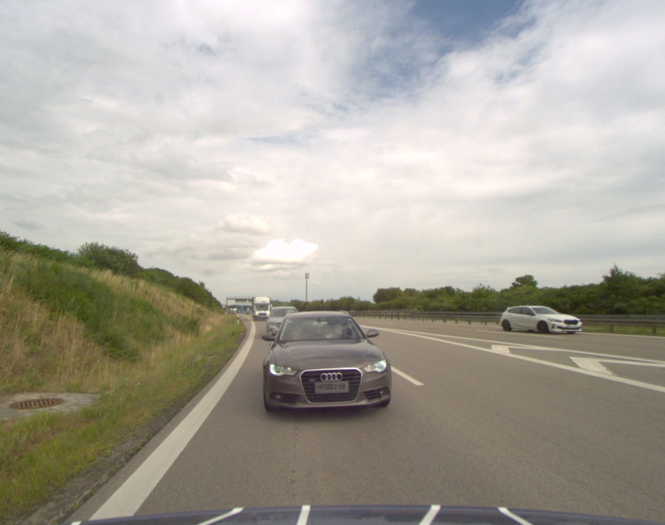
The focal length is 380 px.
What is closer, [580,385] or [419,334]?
[580,385]

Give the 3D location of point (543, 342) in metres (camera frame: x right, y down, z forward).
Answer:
(8.59, 3.34, 16.03)

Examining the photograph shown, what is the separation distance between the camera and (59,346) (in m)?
10.6

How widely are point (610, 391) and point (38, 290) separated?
16506mm

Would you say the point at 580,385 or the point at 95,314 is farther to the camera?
the point at 95,314

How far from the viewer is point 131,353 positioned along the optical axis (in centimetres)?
1255

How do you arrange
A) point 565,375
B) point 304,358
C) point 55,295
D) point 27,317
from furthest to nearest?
point 55,295
point 27,317
point 565,375
point 304,358

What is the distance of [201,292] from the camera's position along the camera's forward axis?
68.8 m

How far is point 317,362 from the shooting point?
5237mm

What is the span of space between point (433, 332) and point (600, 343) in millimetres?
8059

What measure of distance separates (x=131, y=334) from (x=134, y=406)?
11.9m

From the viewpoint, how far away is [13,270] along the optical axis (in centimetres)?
1306

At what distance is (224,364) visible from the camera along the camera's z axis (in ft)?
37.3

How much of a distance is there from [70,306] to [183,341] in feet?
24.5

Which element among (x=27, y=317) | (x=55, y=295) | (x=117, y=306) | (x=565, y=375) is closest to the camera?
(x=565, y=375)

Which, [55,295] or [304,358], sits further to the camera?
[55,295]

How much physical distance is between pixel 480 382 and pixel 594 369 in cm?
337

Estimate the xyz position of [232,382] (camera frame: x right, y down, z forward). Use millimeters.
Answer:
(-2294, 2740, 8300)

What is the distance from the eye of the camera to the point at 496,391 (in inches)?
281

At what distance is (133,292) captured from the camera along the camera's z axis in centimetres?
2672

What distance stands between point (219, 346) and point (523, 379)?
478 inches

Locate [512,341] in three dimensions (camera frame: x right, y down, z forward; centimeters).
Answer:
(751, 342, 1645)

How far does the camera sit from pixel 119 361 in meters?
12.2
